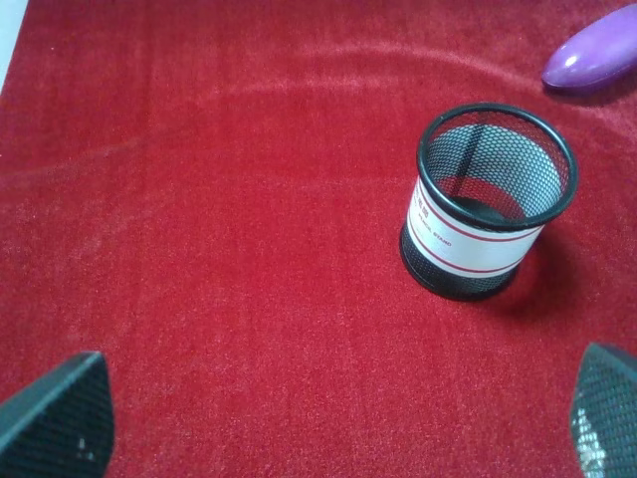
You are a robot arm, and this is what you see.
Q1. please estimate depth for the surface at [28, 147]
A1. 0.479 m

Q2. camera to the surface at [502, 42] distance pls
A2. 0.550 m

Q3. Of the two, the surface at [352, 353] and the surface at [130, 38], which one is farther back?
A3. The surface at [130, 38]

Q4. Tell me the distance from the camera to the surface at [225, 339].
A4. 0.398 m

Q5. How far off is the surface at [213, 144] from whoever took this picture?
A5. 0.484 m

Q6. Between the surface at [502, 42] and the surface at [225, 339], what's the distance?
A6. 0.366 m

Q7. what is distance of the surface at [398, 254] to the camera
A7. 0.437 m

